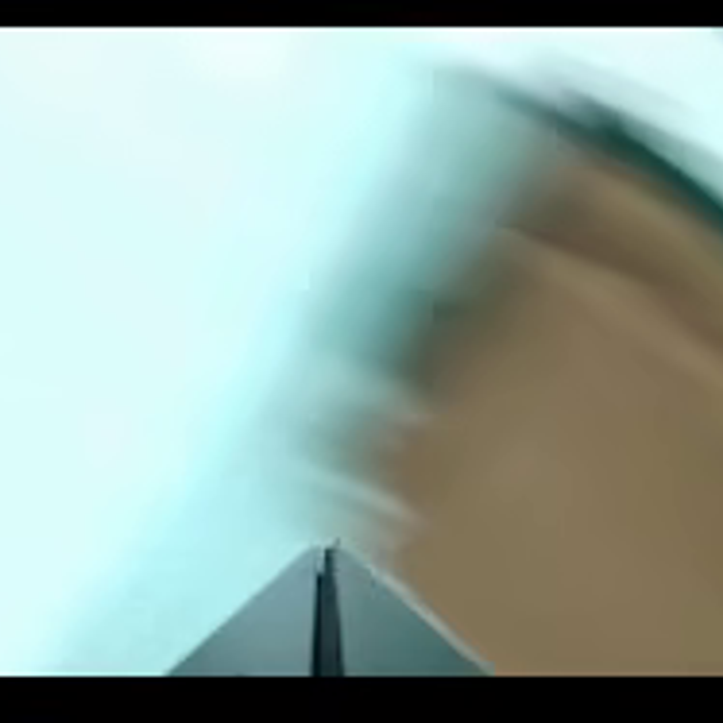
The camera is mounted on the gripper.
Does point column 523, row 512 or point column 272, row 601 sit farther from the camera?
Point column 523, row 512

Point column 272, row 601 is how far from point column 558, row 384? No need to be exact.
29 centimetres

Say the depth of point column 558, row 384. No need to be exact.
42 centimetres

